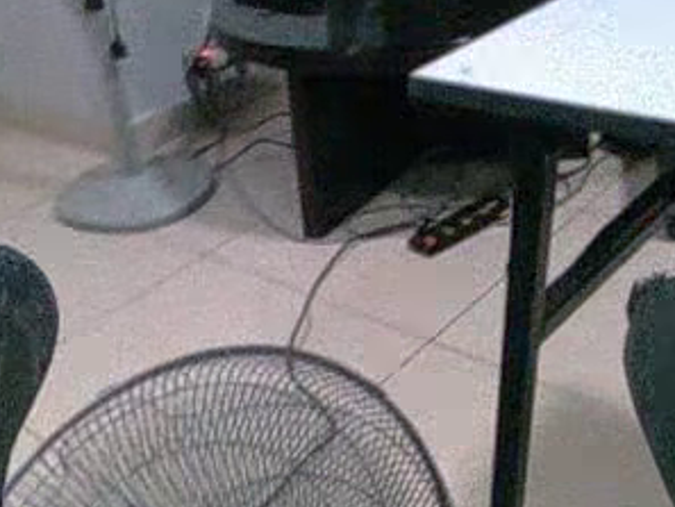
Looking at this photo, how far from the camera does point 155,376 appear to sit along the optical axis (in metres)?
0.660

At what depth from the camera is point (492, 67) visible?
0.636 m

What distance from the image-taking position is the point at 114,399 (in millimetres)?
653

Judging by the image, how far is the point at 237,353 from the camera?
66.6 centimetres

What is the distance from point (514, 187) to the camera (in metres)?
0.669

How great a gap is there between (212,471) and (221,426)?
0.137ft

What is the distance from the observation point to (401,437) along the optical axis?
2.326 feet

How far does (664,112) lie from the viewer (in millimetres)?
542

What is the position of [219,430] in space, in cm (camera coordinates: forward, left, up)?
(70.7, 9.0, -13.5)

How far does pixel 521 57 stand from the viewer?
2.132ft

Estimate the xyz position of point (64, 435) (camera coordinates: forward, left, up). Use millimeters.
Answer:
(645, 192, -128)

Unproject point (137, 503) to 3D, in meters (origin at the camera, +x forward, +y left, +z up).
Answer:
(0.703, 0.152, -0.191)

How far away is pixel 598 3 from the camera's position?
0.733 metres
